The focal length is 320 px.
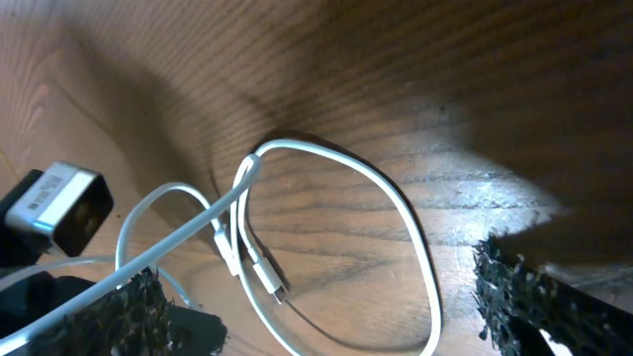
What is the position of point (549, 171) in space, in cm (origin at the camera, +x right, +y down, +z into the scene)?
(5.6, -0.1, 7.6)

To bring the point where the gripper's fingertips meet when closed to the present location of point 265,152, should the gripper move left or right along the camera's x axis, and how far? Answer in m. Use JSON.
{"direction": "left", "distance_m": 0.020}

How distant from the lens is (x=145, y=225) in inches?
10.45

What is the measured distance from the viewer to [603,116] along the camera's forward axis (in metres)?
0.066

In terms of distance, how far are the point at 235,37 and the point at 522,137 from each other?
0.102 meters

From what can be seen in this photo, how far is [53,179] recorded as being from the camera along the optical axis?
16.9cm

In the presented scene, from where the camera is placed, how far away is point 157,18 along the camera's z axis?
0.148 meters

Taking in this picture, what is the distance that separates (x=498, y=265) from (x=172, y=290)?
27.5 centimetres

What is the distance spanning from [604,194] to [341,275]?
0.092 metres

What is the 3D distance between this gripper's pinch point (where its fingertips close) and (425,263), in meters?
0.039

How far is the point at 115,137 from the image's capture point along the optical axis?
236mm

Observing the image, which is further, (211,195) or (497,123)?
(211,195)

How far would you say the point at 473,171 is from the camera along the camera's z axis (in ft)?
0.284

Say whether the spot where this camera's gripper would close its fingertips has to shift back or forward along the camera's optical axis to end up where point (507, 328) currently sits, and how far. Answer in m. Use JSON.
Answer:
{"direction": "back", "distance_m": 0.019}

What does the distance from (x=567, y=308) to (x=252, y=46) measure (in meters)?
0.119

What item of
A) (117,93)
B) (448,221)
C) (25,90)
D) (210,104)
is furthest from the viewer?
(25,90)

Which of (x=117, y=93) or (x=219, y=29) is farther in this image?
(x=117, y=93)

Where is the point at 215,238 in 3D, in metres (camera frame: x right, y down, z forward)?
(-0.056, 0.035, 0.182)

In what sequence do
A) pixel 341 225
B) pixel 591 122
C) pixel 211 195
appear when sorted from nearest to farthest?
1. pixel 591 122
2. pixel 341 225
3. pixel 211 195

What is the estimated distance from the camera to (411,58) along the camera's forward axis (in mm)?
86

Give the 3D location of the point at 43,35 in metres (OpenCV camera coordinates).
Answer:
(-0.212, -0.111, 0.249)

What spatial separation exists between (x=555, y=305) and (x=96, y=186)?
20.6cm

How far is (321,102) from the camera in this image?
0.109 m

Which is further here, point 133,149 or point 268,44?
point 133,149

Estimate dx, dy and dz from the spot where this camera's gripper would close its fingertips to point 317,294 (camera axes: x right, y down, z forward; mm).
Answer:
(2, 21, 57)

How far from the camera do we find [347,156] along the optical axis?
11.0 cm

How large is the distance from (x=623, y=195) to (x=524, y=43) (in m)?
0.039
